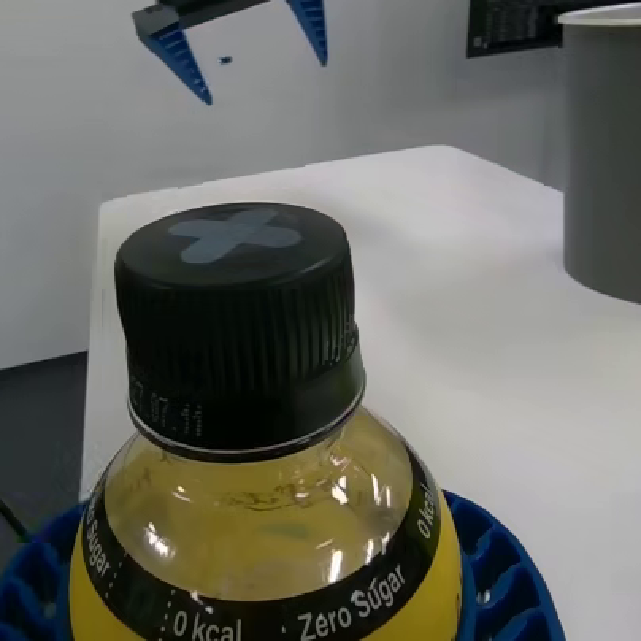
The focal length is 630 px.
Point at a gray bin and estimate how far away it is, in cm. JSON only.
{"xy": [613, 69], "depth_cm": 46.5}
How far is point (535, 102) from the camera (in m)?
2.050
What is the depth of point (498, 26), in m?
1.549
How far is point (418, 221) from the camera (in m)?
0.763
